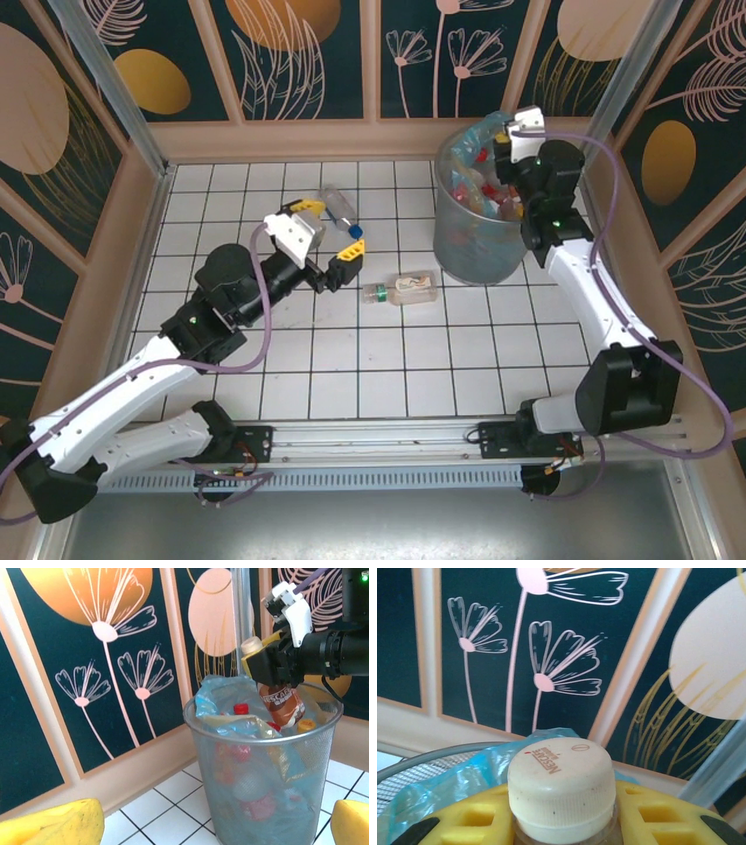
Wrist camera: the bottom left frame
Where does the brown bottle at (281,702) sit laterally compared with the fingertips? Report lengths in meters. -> 0.105 m to the right.
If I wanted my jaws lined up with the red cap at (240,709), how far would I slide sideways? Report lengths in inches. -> My estimate is 2.0 in to the right.
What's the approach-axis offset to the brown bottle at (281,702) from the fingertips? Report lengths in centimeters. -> It's 31.6 cm.
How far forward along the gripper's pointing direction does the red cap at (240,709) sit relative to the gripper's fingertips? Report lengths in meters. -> Estimated 0.416 m.
